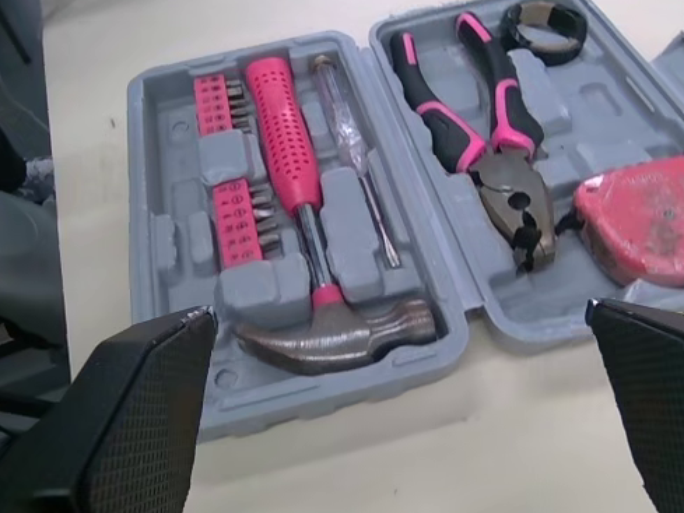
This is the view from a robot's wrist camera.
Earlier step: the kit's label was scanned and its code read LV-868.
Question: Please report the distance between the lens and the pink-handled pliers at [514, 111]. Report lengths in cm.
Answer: Approximately 25.2 centimeters.

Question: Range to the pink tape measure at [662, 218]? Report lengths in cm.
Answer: 21.0 centimeters or so.

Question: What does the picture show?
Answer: An open case of hand tools, including a hammer, pliers, screwdriver bits and a tape measure, sits on a table between two black gripper fingers.

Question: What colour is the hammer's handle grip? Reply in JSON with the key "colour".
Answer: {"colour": "pink"}

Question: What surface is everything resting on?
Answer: A cream-coloured tabletop

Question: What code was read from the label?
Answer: LV-868

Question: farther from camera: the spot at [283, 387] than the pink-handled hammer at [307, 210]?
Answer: No

